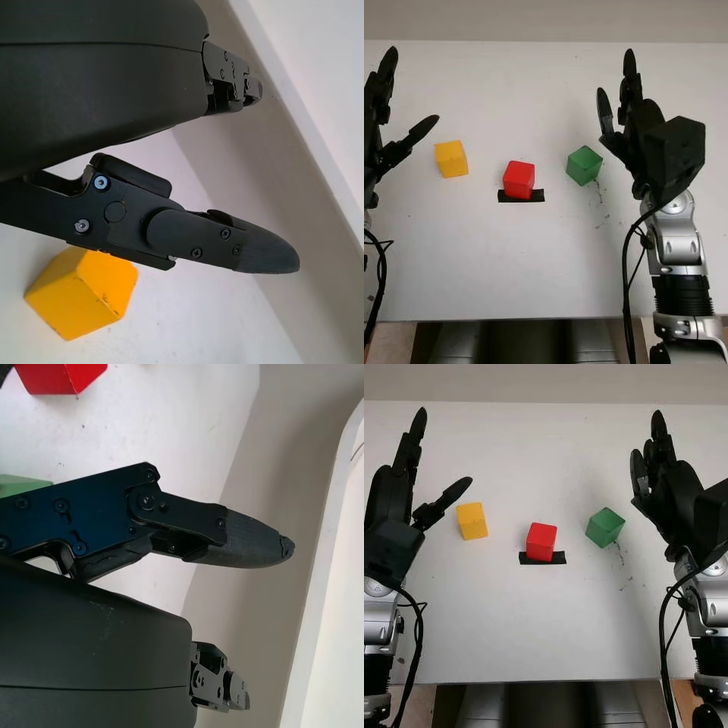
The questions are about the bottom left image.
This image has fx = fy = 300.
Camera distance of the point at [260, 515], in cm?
~80.2 cm
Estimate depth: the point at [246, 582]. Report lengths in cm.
~74.1 cm
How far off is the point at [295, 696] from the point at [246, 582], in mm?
~260 mm
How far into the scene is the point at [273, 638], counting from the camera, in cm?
~70.2 cm
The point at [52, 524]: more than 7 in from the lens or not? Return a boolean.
false
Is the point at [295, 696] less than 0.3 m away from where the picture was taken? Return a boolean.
false
